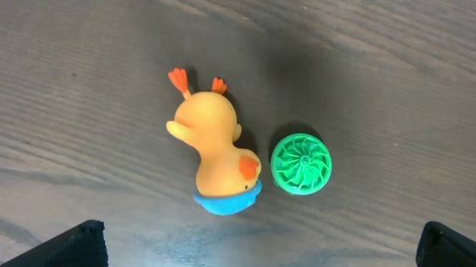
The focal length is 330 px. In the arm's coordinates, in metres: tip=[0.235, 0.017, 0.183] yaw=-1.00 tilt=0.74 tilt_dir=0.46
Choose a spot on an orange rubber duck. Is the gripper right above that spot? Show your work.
Orange rubber duck: at (205, 126)
Going straight down, the gripper lands at: (233, 225)
Gap right in the image ≈ -0.025 m
Gap up in the image ≈ 0.076 m
Image right, in the arm's axes = (cos(yaw), sin(yaw)) = (cos(-1.00), sin(-1.00)) = (0.540, -0.841)
Image up, in the arm's axes = (-sin(yaw), cos(yaw)) = (0.841, 0.540)
Move = gap right × image right + gap up × image up = -0.025 × (0.540, -0.841) + 0.076 × (0.841, 0.540) = (0.050, 0.062) m
New position = tip + move = (0.235, 0.017) + (0.050, 0.062) = (0.285, 0.079) m
Distance to move = √(0.050² + 0.062²) = 0.080 m
Lined up (within 0.02 m)? 0.080 ≥ 0.02, so no
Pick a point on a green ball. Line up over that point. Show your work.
Green ball: at (301, 158)
Going straight down, the gripper lands at: (233, 225)
Gap right in the image ≈ 0.053 m
Gap up in the image ≈ 0.054 m
Image right, in the arm's axes = (cos(yaw), sin(yaw)) = (cos(-1.00), sin(-1.00)) = (0.540, -0.841)
Image up, in the arm's axes = (-sin(yaw), cos(yaw)) = (0.841, 0.540)
Move = gap right × image right + gap up × image up = 0.053 × (0.540, -0.841) + 0.054 × (0.841, 0.540) = (0.074, -0.015) m
New position = tip + move = (0.235, 0.017) + (0.074, -0.015) = (0.309, 0.002) m
Distance to move = √(0.074² + (-0.015)²) = 0.076 m
Lined up before the move (within 0.02 m)? 0.076 ≥ 0.02, so no
